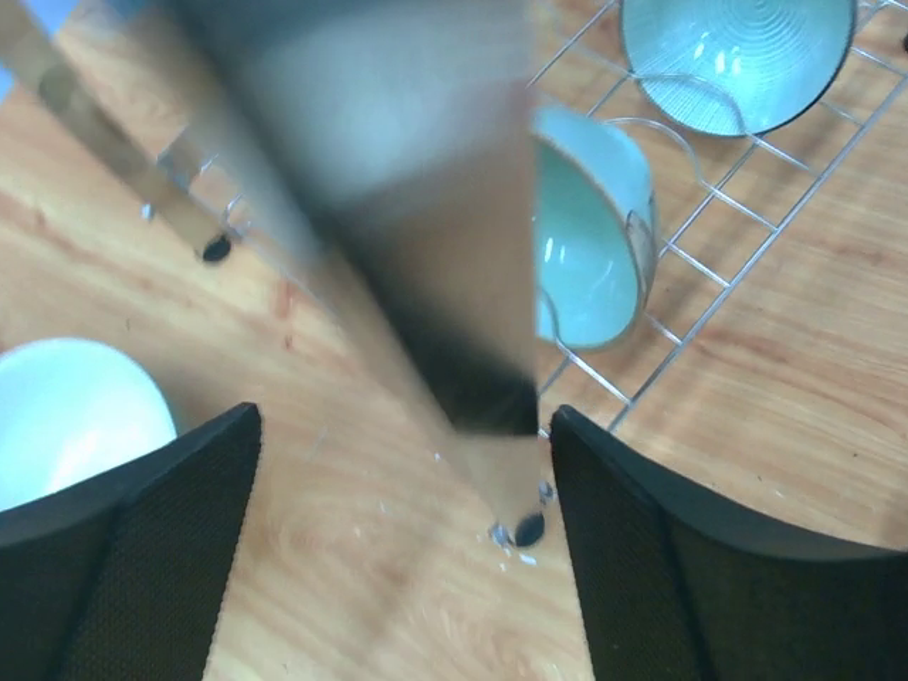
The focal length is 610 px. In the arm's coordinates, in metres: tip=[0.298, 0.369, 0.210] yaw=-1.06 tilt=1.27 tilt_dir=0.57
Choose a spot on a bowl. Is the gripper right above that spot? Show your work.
Bowl: pixel (56, 412)
Where the gripper would land: (484, 511)
Gap right in the image ≈ -0.235 m
Gap up in the image ≈ 0.053 m
Image right, in the arm's axes = (cos(yaw), sin(yaw)) = (cos(-1.06), sin(-1.06)) = (0.489, -0.872)
Image up, in the arm's axes = (-sin(yaw), cos(yaw)) = (0.872, 0.489)
Move = gap right * image right + gap up * image up = -0.235 * (0.489, -0.872) + 0.053 * (0.872, 0.489) = (-0.069, 0.231) m
Goal = tip + move = (0.298, 0.369) + (-0.069, 0.231) = (0.229, 0.600) m
Length of the move = sqrt((-0.069)^2 + 0.231^2) = 0.241 m
Lined up (within 0.02 m)? 0.241 >= 0.02, so no
